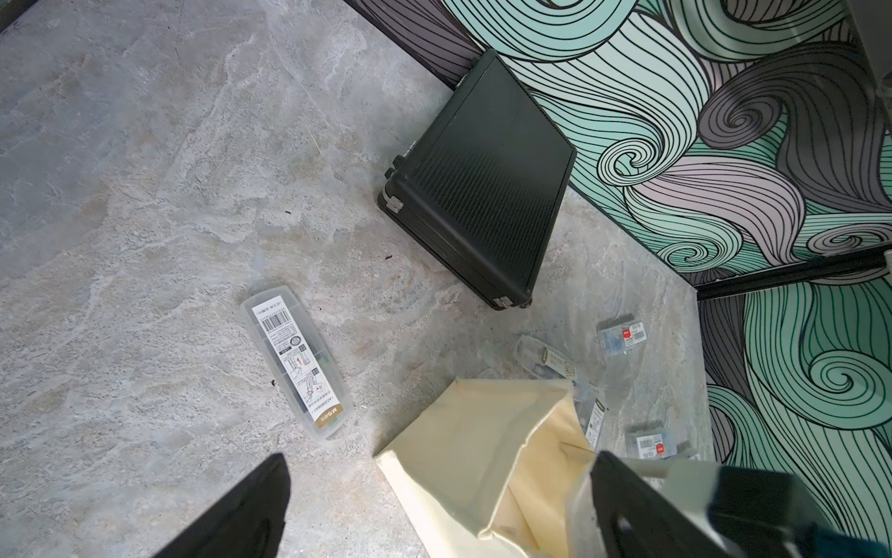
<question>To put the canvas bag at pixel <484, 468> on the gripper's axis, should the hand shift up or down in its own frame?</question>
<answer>Shift down.</answer>
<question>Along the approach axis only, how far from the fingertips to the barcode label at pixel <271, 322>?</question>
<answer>About 16.5cm, forward only.</answer>
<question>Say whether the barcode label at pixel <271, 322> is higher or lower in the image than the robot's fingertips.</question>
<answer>The barcode label at pixel <271, 322> is higher in the image.</answer>
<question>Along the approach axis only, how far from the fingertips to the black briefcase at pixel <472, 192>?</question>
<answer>About 31.3cm, forward only.</answer>
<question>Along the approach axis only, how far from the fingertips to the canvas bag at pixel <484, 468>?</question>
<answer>About 7.7cm, forward only.</answer>
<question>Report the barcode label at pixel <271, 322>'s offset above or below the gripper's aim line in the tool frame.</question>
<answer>It's 6.1cm down in the gripper's frame.</answer>
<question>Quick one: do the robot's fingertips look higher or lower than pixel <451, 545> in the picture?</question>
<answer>In the picture, the robot's fingertips appear higher than pixel <451, 545>.</answer>
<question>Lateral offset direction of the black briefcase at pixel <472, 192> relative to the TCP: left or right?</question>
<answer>Right, no doubt.</answer>
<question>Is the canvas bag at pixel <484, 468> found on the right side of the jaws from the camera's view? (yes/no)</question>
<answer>yes</answer>
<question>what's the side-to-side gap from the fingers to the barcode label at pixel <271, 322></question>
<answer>Looks like 14.6cm left.</answer>
